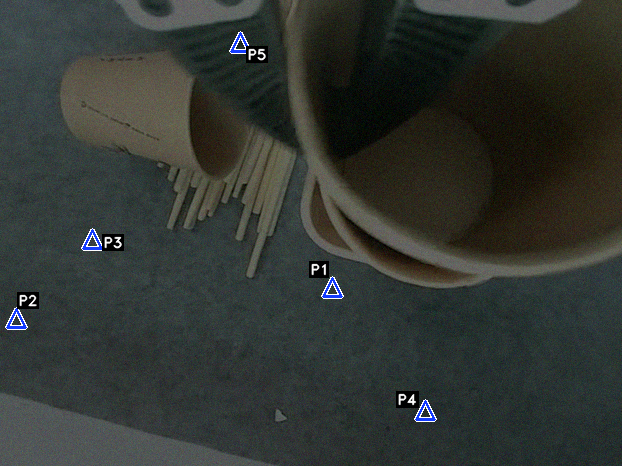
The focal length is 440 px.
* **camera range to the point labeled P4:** 35.6 centimetres.
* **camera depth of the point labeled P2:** 33.8 centimetres.
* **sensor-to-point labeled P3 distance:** 32.0 centimetres.
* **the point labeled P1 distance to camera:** 32.7 centimetres.
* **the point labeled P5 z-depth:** 8.7 centimetres.
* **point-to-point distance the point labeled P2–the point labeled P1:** 24.4 centimetres.
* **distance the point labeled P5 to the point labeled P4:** 34.4 centimetres.
